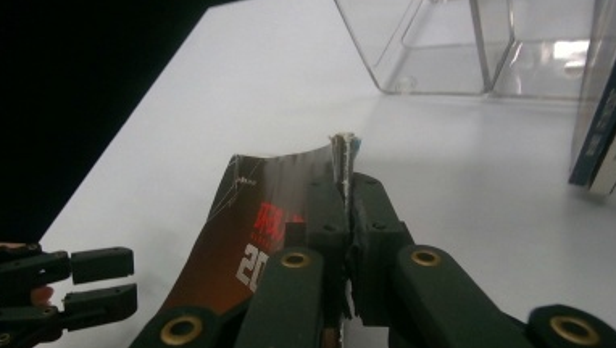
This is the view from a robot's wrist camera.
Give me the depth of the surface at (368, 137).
approximately 25.4 centimetres

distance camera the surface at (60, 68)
approximately 106.4 centimetres

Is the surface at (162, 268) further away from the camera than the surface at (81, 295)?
yes

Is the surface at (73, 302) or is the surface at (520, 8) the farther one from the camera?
the surface at (520, 8)

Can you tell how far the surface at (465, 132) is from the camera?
approximately 21.6 centimetres

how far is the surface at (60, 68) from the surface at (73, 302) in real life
approximately 112.2 centimetres

